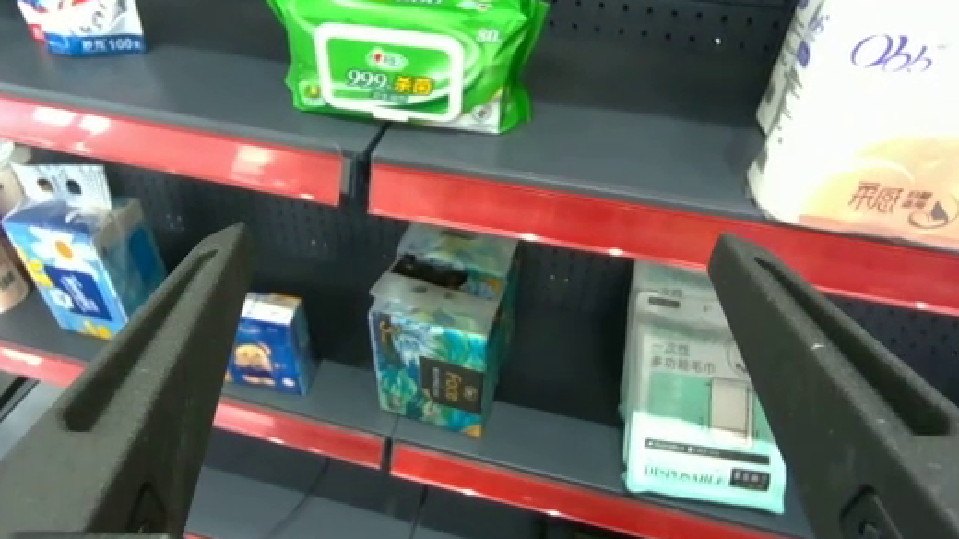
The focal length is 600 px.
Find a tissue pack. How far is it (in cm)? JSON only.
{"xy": [85, 248], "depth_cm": 68.1}
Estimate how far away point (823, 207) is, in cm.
40.0
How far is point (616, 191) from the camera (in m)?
0.434
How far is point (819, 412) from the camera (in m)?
0.089
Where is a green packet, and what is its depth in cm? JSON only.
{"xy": [410, 47], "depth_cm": 44.0}
